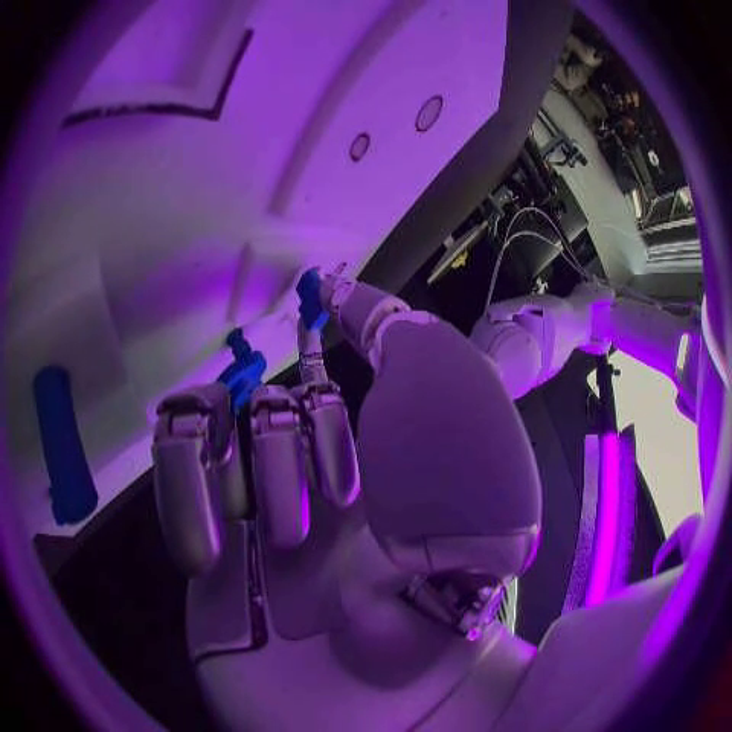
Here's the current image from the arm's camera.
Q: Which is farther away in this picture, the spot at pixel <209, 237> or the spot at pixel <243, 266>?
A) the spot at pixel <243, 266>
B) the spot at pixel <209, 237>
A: A
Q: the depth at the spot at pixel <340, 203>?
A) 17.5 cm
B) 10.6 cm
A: B
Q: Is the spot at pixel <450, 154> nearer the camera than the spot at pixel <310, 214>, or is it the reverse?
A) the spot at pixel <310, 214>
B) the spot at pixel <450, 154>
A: A
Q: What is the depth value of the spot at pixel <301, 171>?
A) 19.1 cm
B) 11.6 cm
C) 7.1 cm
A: C
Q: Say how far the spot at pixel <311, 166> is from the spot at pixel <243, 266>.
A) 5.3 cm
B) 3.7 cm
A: A
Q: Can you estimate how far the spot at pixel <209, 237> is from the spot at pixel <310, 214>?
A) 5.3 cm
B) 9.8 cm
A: A
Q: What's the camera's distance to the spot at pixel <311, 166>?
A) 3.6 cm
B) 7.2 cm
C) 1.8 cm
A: B
